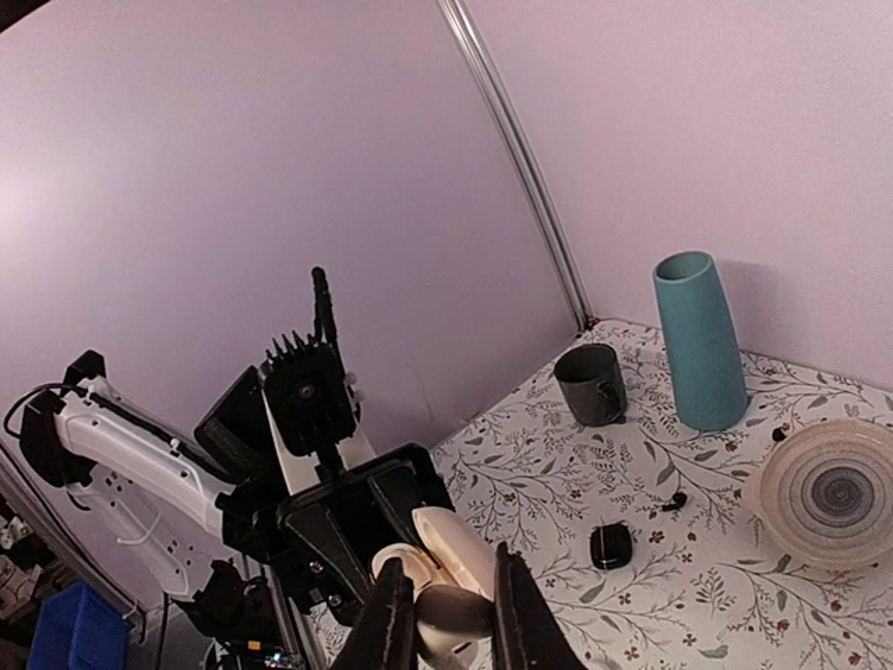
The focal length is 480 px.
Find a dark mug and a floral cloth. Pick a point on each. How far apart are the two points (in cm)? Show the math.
Dark mug: at (593, 401), depth ≈ 61.0 cm
Floral cloth: at (708, 593), depth ≈ 35.8 cm
Gap in the image plane ≈ 16.5 cm
Depth gap = 61.0 - 35.8 = 25.2 cm
Total distance = √(gap in the image plane² + depth gap²) = √(16.5² + 25.2²) = 30.1 cm
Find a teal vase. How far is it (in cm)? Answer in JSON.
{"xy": [695, 320], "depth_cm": 46.2}
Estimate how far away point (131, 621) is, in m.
0.61
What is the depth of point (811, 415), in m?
0.46
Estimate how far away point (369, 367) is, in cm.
75.9
